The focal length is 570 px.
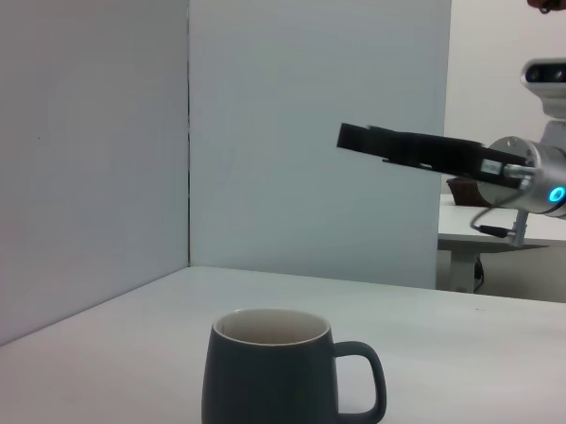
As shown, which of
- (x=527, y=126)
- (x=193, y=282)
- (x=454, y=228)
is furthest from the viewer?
(x=527, y=126)

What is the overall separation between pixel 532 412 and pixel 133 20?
24.00 inches

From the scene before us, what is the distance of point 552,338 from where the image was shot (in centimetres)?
62.3

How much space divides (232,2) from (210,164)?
0.24 m

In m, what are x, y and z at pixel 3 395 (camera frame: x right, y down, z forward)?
(-0.226, 0.148, 0.466)

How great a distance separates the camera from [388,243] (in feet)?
2.79

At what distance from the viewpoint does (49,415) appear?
433mm

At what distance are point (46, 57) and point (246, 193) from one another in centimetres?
36.6

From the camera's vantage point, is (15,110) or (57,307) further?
(57,307)

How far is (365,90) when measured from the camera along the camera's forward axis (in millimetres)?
815

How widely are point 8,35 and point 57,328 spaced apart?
0.30 m

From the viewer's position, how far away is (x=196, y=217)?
2.961 feet

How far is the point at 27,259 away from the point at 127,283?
0.587 ft

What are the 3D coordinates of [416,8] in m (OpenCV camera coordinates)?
(0.179, -0.274, 0.783)

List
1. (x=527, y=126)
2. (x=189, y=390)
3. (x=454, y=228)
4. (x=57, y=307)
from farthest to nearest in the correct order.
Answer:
(x=527, y=126) → (x=454, y=228) → (x=57, y=307) → (x=189, y=390)

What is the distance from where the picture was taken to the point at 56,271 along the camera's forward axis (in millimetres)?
634

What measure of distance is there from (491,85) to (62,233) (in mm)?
1884

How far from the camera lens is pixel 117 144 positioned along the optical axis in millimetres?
714

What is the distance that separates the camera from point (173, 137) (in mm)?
836

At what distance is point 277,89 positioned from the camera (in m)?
0.84

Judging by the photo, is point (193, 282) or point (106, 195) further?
point (193, 282)

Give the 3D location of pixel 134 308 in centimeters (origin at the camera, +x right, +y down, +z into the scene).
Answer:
(-18.1, 11.8, 70.1)

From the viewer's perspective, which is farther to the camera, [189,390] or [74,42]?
[74,42]
